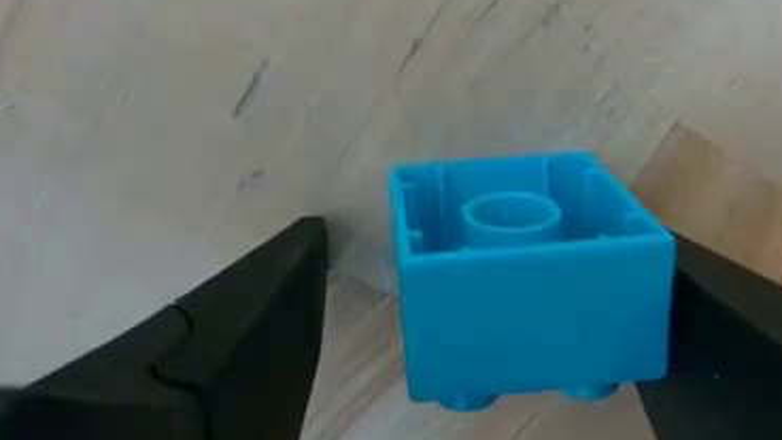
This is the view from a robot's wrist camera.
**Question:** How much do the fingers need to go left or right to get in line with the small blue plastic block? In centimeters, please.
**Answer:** 0.4 centimetres to the right.

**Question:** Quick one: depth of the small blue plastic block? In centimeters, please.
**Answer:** Approximately 7.6 centimetres.

